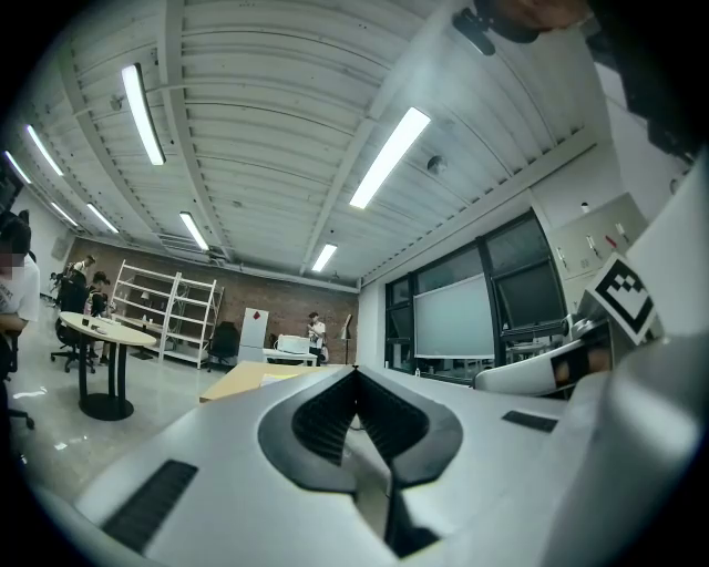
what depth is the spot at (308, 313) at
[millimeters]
~4523 mm.
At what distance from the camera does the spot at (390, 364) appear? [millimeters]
~3761 mm.
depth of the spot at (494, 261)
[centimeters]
~204.0 cm.
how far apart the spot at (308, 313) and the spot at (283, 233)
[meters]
~2.364 m.
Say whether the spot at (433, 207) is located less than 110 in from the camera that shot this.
Yes.
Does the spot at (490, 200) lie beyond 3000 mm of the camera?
No.
